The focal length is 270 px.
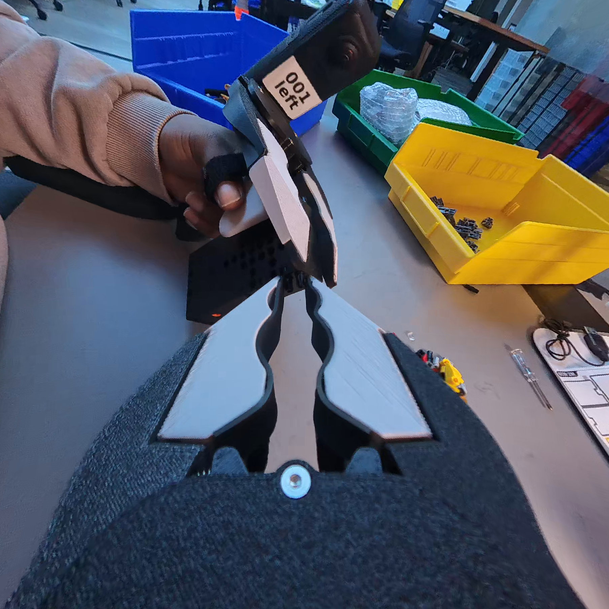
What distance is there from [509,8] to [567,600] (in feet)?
24.952

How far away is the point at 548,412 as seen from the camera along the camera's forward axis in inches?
10.16

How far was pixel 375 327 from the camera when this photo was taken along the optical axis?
0.099 m

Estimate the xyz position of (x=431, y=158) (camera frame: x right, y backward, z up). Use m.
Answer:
(0.188, -0.409, 0.216)

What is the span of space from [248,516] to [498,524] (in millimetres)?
45

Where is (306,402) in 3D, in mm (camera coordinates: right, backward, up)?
(1, -200, -72)

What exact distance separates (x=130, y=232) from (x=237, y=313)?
21.3 cm

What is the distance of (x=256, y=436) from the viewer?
0.231 feet

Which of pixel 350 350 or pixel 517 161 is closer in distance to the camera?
pixel 350 350

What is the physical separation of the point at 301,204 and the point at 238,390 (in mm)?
128

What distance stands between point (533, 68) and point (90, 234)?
628.8 centimetres

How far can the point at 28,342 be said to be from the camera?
0.564 ft

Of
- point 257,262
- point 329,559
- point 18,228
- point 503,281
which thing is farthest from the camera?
point 503,281

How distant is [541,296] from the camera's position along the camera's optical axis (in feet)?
1.249

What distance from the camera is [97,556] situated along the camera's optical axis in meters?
0.041

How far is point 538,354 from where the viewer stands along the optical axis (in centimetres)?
30.5

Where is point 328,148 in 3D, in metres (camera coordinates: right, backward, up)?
(0.042, -0.494, 0.282)

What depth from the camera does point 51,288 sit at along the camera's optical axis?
0.649 ft

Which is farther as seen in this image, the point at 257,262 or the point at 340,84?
the point at 340,84

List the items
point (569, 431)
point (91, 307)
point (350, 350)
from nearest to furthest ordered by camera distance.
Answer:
1. point (350, 350)
2. point (91, 307)
3. point (569, 431)

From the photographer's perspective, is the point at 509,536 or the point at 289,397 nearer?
the point at 509,536

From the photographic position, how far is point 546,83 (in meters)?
3.990

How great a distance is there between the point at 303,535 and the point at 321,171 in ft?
1.513
